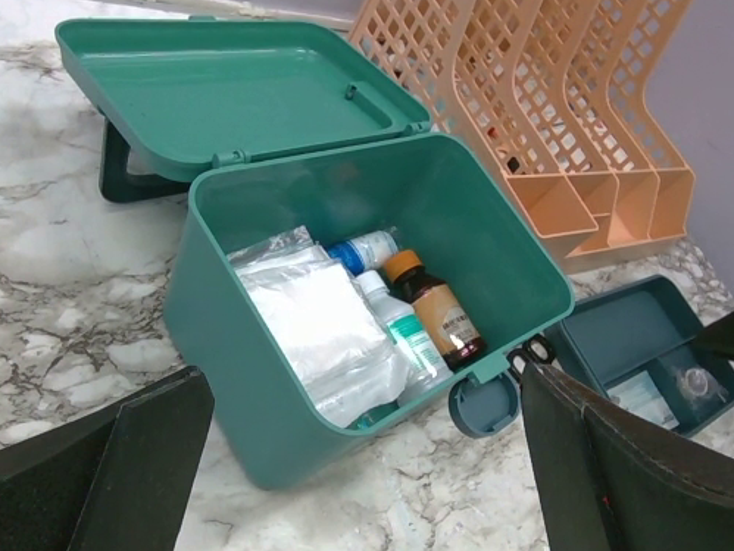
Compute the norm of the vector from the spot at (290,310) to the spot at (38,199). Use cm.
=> 20.0 centimeters
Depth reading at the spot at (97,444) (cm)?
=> 9.3 centimeters
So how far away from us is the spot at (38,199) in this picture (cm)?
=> 39.0 centimeters
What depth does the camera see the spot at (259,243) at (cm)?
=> 35.7 centimeters
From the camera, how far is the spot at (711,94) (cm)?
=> 76.5 centimeters
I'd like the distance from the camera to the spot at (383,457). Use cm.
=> 39.3 centimeters
